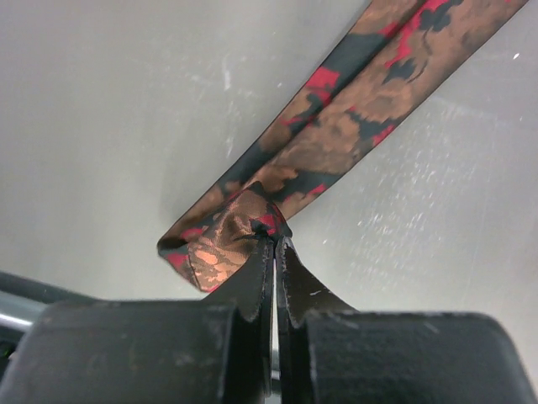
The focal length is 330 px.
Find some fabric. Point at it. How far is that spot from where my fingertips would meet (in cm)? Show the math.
Where the fingertips would meet: pixel (275, 245), depth ≈ 14.9 cm
Fabric: pixel (404, 45), depth ≈ 14.5 cm
Ahead = object depth - fingertip depth = 14.5 - 14.9 = -0.4 cm
Right of the fingertips ≈ 5.8 cm
Down from the fingertips ≈ -8.9 cm
Total distance = √(ahead² + right² + down²) = √((-0.4)² + 5.8² + (-8.9)²) = 10.6 cm
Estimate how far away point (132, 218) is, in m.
0.204
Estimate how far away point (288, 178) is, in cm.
17.3
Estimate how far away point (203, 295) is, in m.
0.219
